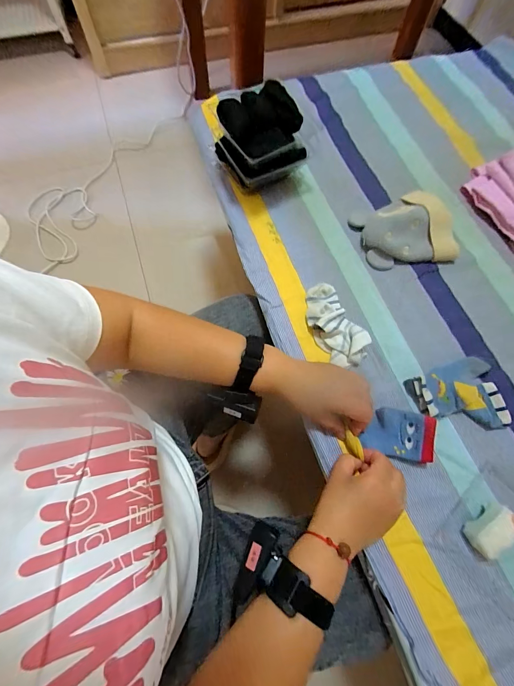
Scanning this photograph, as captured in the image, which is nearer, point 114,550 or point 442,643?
point 114,550

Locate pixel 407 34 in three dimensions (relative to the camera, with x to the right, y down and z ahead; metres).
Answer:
(0.773, -1.590, 1.549)

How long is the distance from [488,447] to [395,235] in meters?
0.337

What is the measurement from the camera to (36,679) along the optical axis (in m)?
0.135

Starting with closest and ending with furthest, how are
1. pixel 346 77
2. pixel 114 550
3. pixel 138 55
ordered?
pixel 114 550 < pixel 346 77 < pixel 138 55

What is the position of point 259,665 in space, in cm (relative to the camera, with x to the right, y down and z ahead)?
(0.2, 27.9, 26.1)

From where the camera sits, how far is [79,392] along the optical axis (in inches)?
8.19

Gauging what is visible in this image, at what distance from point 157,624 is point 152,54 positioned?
7.082ft

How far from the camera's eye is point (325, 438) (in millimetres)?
407

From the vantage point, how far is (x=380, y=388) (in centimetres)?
43.2

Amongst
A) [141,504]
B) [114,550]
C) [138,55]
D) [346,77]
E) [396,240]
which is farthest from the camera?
[138,55]

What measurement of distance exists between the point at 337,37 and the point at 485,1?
652mm

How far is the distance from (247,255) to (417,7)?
184.0 cm

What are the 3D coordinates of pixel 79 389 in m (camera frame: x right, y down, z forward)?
(-0.123, 0.032, 0.208)

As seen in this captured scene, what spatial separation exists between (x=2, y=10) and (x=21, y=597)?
248.4 centimetres

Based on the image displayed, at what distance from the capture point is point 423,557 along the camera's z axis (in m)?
0.352

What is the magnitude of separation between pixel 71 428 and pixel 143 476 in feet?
0.221

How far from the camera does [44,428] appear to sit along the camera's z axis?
0.606 feet

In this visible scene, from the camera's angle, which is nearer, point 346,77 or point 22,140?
point 346,77

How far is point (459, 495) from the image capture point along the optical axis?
36.7cm

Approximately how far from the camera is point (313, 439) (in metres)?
0.400

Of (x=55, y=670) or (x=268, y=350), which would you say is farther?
(x=268, y=350)

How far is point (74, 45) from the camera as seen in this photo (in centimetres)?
145.1
